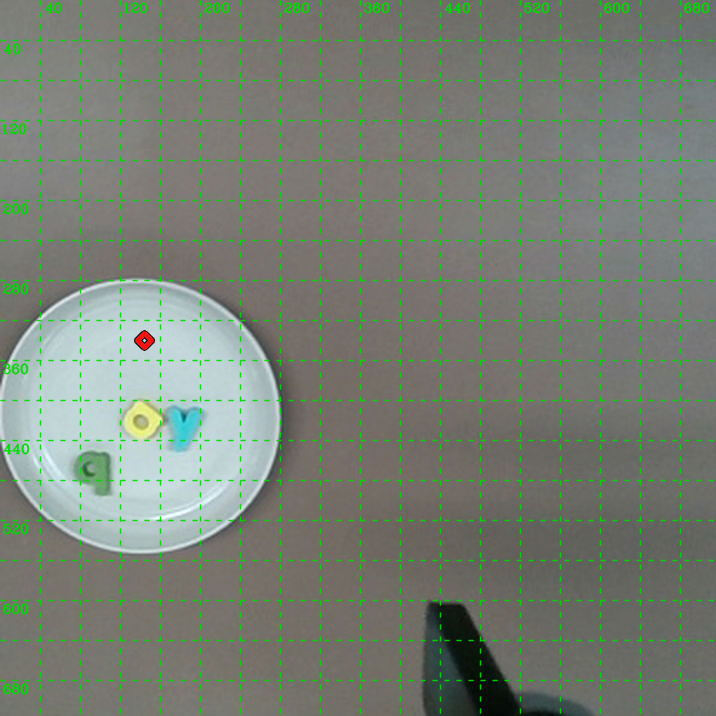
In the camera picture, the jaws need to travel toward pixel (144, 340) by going up.
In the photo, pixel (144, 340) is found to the left of the gripper.
